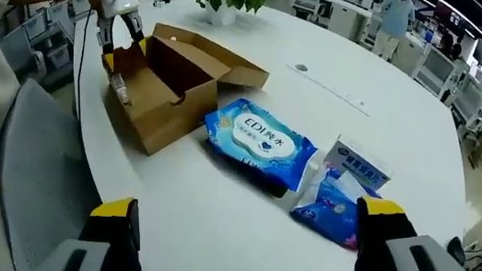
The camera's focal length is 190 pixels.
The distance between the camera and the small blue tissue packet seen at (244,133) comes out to 30.7 centimetres.
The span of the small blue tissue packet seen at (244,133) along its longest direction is 17.0 centimetres.
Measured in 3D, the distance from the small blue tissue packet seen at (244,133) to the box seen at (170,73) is 25.0 centimetres.
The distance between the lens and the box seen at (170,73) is 42.9 centimetres.
